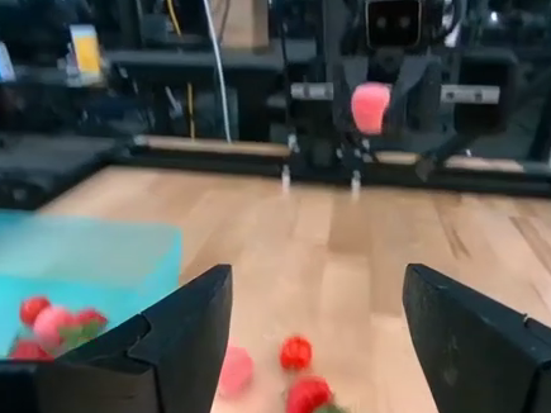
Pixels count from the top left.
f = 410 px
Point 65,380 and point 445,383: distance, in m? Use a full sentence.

A string stretched from point 65,380 to point 445,383 would measure 0.074 metres.

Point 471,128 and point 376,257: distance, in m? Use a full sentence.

A string stretched from point 471,128 to point 376,257 would measure 0.173 metres.

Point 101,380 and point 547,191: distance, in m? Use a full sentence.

A string stretched from point 101,380 to point 547,191 would measure 0.693 metres.

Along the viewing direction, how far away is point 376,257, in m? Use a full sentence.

Along the camera's viewing axis, point 376,257 is 0.449 metres out.

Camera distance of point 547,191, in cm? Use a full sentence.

The depth of point 547,191 is 59.3 centimetres.

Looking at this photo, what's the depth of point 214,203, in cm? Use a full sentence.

Point 214,203 lies at roughly 57.5 centimetres from the camera.

